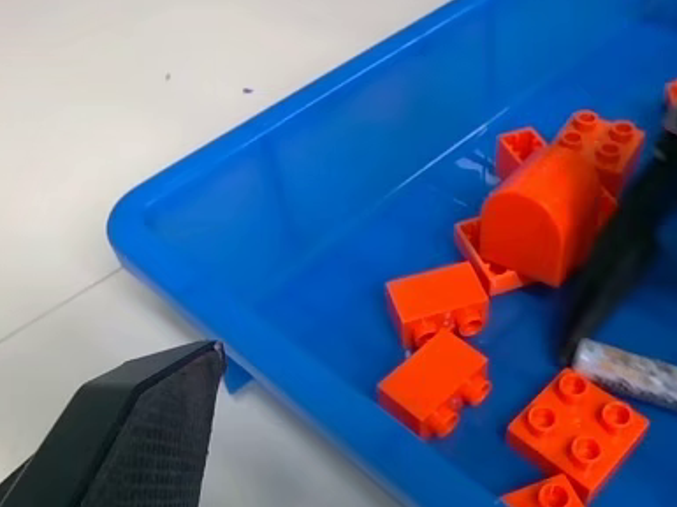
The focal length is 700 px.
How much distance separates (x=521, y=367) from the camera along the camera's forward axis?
0.715 ft

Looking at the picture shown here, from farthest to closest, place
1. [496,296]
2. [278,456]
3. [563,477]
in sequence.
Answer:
[496,296] > [278,456] > [563,477]

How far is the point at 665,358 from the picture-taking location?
214mm

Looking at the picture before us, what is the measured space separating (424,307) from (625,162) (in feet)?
0.333

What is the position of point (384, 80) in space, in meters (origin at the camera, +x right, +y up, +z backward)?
(0.017, 0.062, -0.254)

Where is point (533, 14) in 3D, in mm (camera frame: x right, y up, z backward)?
(84, 103, -301)

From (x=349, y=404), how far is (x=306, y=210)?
0.371ft

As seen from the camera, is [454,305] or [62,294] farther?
[62,294]

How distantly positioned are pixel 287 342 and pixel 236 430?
2.52 inches

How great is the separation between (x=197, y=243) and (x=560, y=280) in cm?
11.7

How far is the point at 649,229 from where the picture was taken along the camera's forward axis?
0.697ft

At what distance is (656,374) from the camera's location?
200 mm

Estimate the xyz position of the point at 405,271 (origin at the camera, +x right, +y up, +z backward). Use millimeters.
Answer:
(25, -7, -253)

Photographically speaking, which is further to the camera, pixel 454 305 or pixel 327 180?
pixel 327 180

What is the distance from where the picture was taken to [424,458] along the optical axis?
14.0 cm

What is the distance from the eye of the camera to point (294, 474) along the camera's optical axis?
8.03 inches

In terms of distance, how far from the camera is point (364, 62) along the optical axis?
0.820ft

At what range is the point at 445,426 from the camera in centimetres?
19.8

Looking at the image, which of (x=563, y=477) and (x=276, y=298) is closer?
(x=563, y=477)

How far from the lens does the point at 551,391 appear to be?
7.89 inches

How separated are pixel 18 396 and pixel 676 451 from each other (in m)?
0.214

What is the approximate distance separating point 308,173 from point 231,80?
0.463ft

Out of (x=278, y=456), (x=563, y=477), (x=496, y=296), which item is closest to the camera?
(x=563, y=477)
